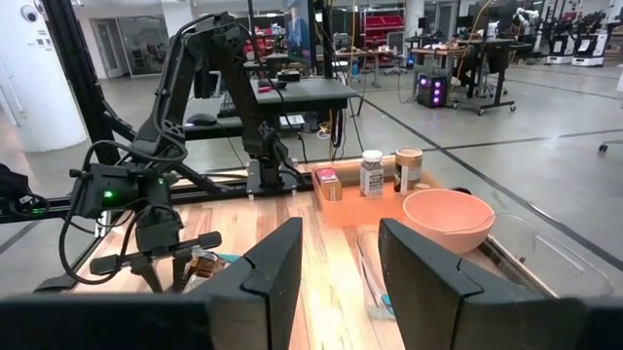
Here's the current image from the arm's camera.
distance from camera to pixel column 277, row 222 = 2.2ft.
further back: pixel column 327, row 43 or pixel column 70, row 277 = Pixel column 327, row 43.
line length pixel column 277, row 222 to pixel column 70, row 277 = 1.2ft.
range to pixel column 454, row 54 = 14.9ft.
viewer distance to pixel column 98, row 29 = 17.2ft.
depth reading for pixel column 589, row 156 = 9.7ft.
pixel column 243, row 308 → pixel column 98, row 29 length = 22.2ft.
